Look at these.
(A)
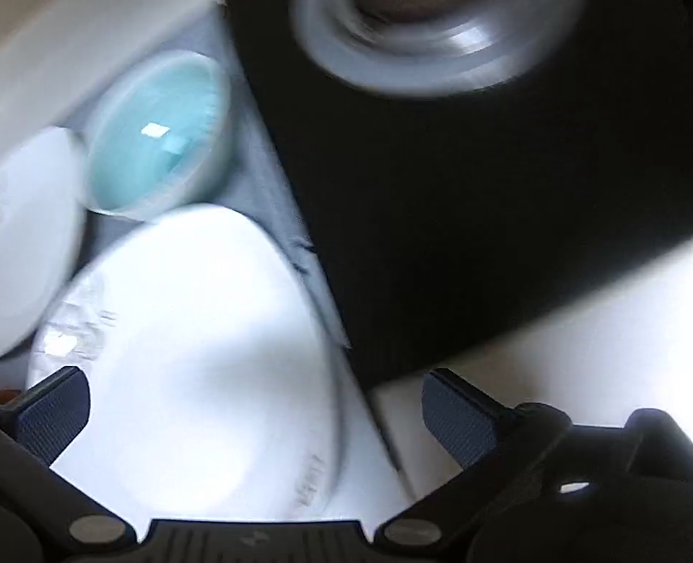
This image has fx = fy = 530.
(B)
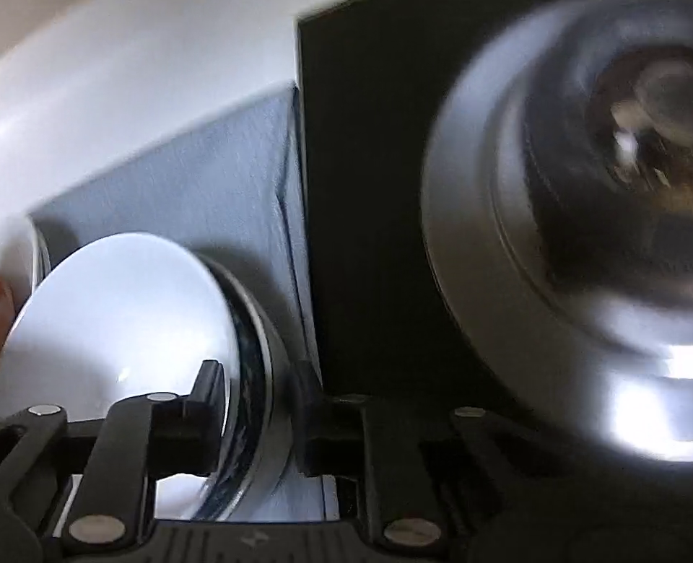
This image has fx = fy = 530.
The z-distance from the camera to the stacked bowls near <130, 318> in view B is 19 centimetres.
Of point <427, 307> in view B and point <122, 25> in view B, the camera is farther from point <122, 25> in view B.
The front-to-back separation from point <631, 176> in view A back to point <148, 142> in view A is 13 centimetres.
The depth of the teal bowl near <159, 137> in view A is 36 centimetres.
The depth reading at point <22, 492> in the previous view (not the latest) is 6 centimetres.
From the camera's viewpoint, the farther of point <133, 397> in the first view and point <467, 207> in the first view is point <133, 397> in the first view.
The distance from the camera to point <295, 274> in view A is 27 centimetres.
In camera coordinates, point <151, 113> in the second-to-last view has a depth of 36 centimetres.
